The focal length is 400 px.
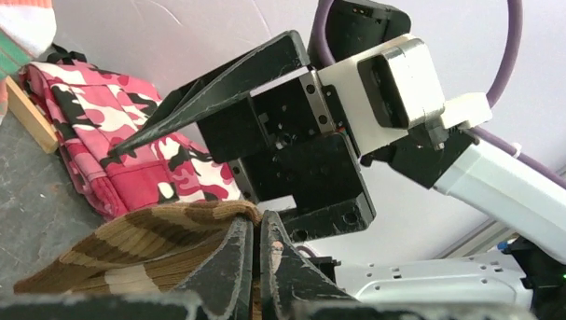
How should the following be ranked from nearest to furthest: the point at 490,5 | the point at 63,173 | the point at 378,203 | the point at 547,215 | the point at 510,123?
the point at 547,215 → the point at 63,173 → the point at 490,5 → the point at 510,123 → the point at 378,203

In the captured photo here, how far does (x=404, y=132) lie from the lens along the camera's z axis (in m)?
0.237

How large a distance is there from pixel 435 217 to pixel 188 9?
1.858ft

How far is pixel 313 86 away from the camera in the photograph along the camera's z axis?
245 mm

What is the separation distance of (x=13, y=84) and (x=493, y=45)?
680 mm

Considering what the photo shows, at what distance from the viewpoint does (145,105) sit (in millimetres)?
655

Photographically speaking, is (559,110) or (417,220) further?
(417,220)

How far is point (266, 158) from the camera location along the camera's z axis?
0.900ft

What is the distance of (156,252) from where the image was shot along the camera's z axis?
169mm

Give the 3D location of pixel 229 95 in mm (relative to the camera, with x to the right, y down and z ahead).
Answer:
(-31, -37, 232)

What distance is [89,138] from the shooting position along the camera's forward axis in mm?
490

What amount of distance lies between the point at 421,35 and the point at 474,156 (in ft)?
1.165

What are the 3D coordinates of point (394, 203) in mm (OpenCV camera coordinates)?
(203, 81, 746)

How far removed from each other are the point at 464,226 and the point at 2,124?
0.744m

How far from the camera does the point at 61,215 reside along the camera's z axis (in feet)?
1.436

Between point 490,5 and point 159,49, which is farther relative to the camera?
point 159,49

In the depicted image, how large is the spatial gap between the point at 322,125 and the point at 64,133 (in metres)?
0.373

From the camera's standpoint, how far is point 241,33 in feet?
2.186

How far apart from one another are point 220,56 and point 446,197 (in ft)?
1.534

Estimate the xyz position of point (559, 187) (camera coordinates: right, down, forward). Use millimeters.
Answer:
(250, 26, 375)

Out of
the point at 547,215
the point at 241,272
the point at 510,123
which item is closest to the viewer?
the point at 241,272

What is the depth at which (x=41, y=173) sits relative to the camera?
0.458 meters

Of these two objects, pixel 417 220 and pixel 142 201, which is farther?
pixel 417 220
